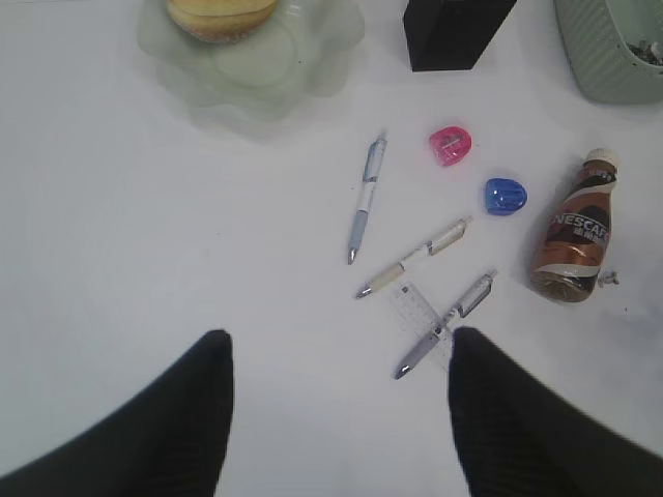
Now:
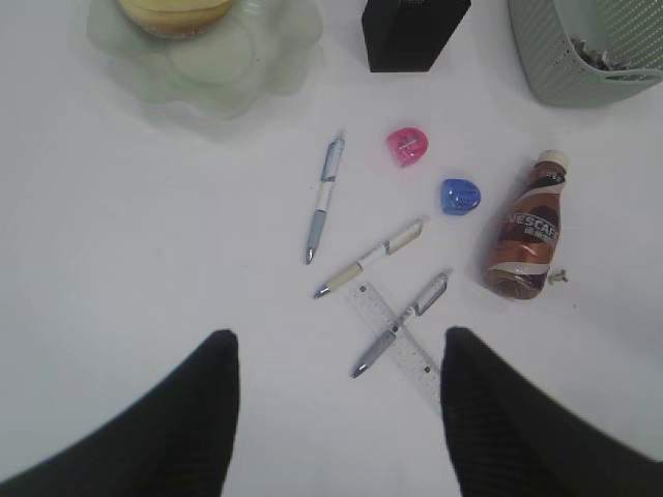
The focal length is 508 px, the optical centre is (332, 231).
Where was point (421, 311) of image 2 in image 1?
[464, 312]
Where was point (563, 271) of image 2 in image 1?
[613, 274]
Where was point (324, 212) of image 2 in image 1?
[366, 213]
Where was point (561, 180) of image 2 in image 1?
[612, 179]
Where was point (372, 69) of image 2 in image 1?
[414, 69]
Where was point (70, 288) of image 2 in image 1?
[121, 286]
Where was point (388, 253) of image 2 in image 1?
[431, 253]
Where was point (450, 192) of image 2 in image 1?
[494, 191]
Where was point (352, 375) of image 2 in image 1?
[395, 376]
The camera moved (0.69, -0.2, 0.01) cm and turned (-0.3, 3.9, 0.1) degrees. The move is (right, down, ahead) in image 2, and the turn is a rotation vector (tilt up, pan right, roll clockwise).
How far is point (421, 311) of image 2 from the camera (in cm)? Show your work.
Match in image 1: (464, 312)
Lens distortion: small
Corrected for the turn = (464, 312) rotated by (0.3, -3.9, -0.1) degrees = (428, 308)
Parallax in x = 428 − 421 = 7 px, too small to triangulate
Estimated depth ≈ 49.7 cm
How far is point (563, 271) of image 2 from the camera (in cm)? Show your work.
Match in image 1: (613, 274)
Lens distortion: small
Corrected for the turn = (613, 274) rotated by (0.3, -3.9, -0.1) degrees = (569, 269)
Parallax in x = 569 − 563 = 6 px, too small to triangulate
Estimated depth ≈ 54.7 cm
